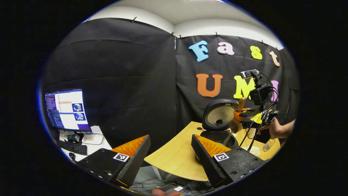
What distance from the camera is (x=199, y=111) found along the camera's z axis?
1001 mm

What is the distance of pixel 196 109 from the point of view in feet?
3.34

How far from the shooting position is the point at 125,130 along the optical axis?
0.68 m

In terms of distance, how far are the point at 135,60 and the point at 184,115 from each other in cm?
93.5

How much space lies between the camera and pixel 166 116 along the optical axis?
1.08 metres

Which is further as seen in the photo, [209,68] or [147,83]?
[209,68]

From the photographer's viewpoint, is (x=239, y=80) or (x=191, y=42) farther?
(x=191, y=42)

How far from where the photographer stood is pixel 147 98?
842mm

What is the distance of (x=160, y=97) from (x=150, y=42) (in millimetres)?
692

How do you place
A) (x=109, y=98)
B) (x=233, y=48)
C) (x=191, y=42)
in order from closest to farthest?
(x=109, y=98), (x=233, y=48), (x=191, y=42)

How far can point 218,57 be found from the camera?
2.723 ft

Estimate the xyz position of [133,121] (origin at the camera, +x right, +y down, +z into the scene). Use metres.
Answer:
(-0.386, 0.240, 0.744)

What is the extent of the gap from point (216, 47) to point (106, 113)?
1420 millimetres

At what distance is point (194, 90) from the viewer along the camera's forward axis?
40.41 inches

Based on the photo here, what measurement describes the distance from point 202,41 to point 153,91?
3.134 ft

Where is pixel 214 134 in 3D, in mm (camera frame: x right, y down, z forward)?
(263, 253, 464)

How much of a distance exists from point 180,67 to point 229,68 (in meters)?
0.61

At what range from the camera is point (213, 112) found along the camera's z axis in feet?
1.37

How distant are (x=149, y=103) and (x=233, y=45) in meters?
1.29

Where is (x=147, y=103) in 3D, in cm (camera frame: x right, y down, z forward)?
(-26.1, 5.1, 84.4)

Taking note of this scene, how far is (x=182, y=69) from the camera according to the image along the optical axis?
103.9cm

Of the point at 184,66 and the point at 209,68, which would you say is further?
the point at 184,66

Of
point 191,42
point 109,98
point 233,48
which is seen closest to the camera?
point 109,98
